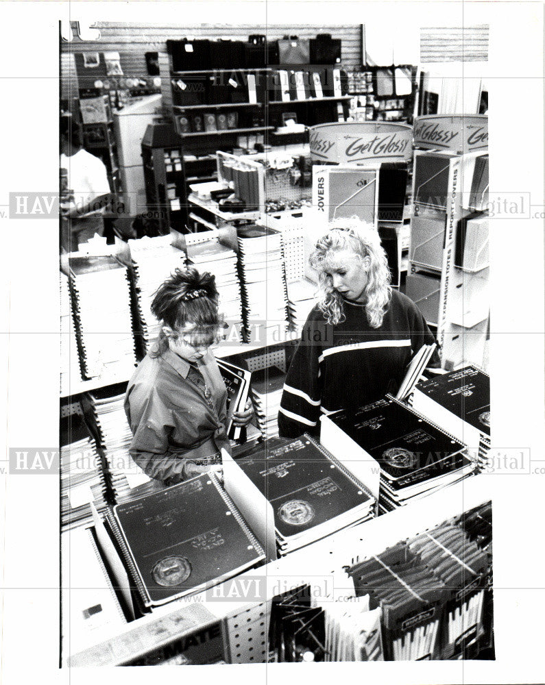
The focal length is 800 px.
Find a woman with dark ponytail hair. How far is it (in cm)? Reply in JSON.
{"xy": [180, 385], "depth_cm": 184.1}
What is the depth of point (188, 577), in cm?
134.8
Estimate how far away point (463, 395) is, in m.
1.671
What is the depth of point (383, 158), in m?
2.356
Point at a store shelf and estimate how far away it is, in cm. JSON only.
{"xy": [284, 569], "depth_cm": 138.0}
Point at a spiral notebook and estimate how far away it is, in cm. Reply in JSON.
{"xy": [182, 539], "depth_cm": 140.4}
